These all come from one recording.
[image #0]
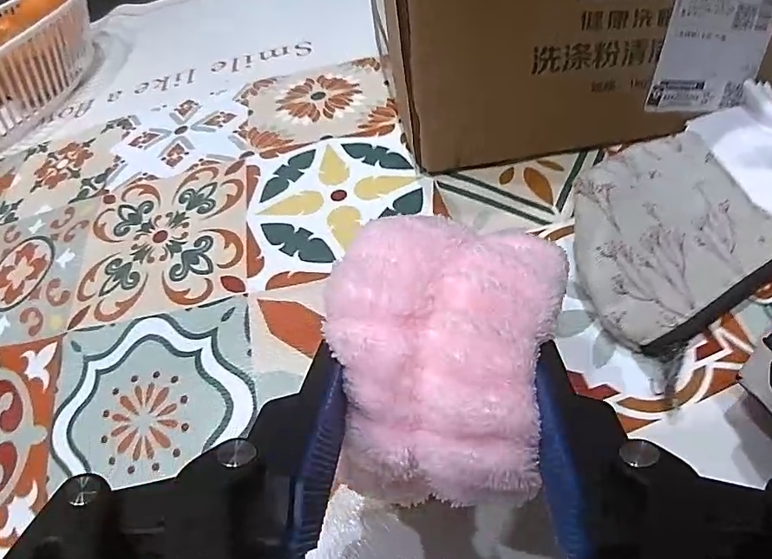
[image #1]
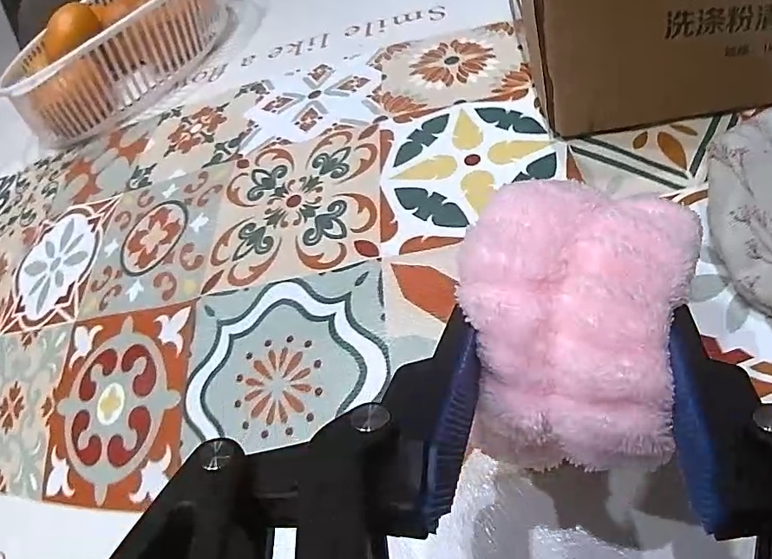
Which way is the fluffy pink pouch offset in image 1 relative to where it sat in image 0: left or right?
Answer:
right
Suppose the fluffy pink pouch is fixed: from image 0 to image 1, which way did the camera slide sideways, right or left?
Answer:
left
